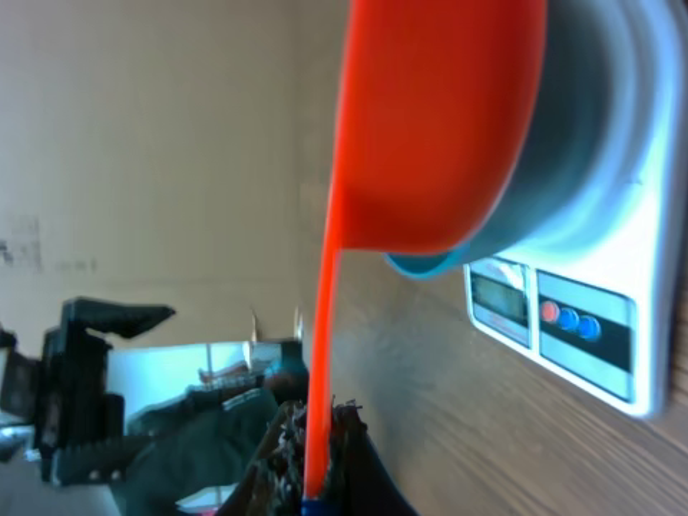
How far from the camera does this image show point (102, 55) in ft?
2.651

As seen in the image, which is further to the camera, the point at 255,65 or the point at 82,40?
the point at 255,65

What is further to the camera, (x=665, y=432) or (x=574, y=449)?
(x=574, y=449)

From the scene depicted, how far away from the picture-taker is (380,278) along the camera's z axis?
57.6cm

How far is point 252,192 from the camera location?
39.04 inches

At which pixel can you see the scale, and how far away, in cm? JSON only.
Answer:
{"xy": [619, 288], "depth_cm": 22.1}

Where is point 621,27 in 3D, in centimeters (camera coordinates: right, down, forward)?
(11.3, -9.4, 19.1)

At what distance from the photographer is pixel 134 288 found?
939mm

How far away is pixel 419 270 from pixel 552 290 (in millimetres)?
85

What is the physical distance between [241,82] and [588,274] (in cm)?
83.4

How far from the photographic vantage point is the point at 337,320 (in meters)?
0.765

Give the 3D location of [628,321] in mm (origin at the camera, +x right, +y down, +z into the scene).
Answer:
(132, 30, 220)

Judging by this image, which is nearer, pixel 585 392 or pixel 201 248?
pixel 585 392

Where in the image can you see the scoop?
(440, 115)

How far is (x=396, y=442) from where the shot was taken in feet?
1.817

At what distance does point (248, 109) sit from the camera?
36.86 inches

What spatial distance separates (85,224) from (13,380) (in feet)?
2.113

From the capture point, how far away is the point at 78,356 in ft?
1.194

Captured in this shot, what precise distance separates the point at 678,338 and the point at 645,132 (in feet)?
0.317

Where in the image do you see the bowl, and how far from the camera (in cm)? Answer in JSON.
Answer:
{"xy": [591, 115], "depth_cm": 19.2}
